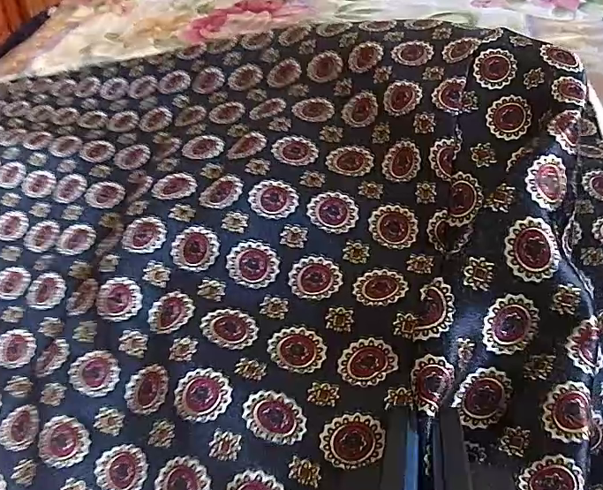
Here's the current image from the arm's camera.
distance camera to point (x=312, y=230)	18.7 centimetres
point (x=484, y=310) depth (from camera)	14.1 centimetres
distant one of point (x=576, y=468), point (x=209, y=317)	Point (x=209, y=317)
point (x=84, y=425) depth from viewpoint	15.6 centimetres
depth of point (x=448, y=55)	20.7 centimetres
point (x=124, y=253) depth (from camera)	19.8 centimetres
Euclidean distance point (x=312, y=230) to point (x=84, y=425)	9.8 centimetres
